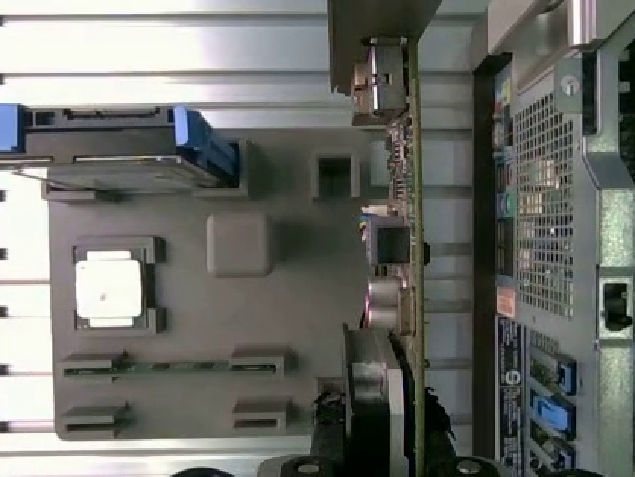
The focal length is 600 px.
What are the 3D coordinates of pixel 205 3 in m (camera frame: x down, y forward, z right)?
(-0.160, 0.412, -0.076)

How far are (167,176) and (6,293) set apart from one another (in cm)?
18.5

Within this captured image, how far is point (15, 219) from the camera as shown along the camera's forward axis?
1.376 ft

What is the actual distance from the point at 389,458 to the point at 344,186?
0.940 feet

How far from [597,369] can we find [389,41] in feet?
0.59

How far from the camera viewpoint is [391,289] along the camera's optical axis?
0.477ft

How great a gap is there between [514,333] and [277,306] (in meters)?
0.16

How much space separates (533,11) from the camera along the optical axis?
0.924ft

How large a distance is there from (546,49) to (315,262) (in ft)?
0.65

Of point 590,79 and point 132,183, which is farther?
point 132,183

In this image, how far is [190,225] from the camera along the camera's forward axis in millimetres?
409

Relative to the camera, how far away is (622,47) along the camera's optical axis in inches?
10.06

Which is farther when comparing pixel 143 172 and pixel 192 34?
pixel 192 34

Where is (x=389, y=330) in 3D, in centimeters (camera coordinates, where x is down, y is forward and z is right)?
(2.2, 14.5, 1.8)

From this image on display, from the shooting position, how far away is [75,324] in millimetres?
401

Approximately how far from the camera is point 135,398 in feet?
1.35

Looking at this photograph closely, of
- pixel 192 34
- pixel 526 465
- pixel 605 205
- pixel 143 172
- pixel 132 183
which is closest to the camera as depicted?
pixel 605 205

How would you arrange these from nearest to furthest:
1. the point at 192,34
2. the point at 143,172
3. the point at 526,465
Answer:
the point at 143,172 < the point at 526,465 < the point at 192,34

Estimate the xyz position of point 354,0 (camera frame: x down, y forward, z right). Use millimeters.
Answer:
(-45, 114, 7)

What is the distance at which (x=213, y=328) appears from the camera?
0.41 m

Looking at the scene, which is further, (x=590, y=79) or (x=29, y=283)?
(x=29, y=283)

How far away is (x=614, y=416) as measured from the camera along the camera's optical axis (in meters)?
0.24

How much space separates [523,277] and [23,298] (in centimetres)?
33.1
